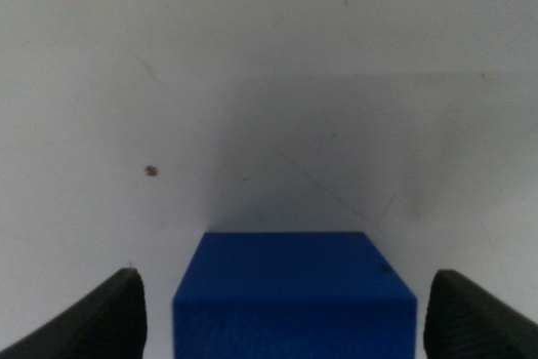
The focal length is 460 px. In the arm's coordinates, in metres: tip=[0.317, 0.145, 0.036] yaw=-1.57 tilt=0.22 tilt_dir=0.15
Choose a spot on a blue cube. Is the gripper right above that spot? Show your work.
Blue cube: at (294, 301)
Spot straight below the gripper: (285, 307)
Error right in the picture ≈ 0.002 m
Error up in the picture ≈ 0.005 m
Picture right, in the arm's axes = (cos(yaw), sin(yaw)) = (cos(-1.57), sin(-1.57)) = (0.001, -1.000)
Picture up, in the arm's axes = (-sin(yaw), cos(yaw)) = (1.000, 0.001)
Move = error right · picture right + error up · picture up = 0.002 · (0.001, -1.000) + 0.005 · (1.000, 0.001) = (0.005, -0.002) m
Target = tip + move = (0.317, 0.145) + (0.005, -0.002) = (0.322, 0.143) m
Length of the move = √(0.005² + (-0.002)²) = 0.005 m
Lined up (within 0.02 m)? 0.005 < 0.02, so yes
